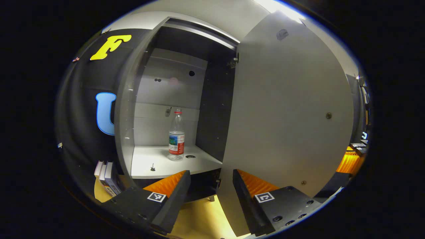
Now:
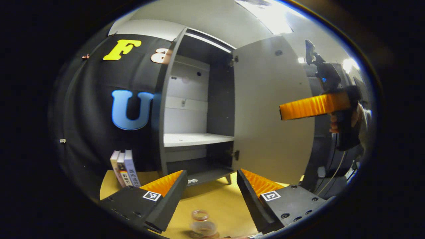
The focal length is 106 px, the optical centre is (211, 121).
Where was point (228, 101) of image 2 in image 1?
[221, 116]
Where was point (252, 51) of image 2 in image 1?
[264, 49]
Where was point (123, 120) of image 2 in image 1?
[107, 125]
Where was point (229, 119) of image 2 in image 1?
[219, 139]
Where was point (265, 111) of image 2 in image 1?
[265, 149]
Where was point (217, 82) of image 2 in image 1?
[212, 87]
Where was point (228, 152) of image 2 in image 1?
[213, 176]
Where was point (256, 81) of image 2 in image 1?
[262, 98]
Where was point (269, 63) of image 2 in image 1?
[288, 72]
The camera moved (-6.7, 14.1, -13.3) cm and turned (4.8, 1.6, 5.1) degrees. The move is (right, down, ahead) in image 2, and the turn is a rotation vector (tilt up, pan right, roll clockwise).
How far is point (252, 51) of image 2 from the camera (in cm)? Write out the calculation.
In image 1: (264, 49)
Lens distortion: too large to triangulate
Depth by eye ≈ 41.9 cm
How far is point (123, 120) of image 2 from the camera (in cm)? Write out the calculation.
In image 1: (107, 125)
Lens distortion: too large to triangulate
Depth by eye ≈ 52.2 cm
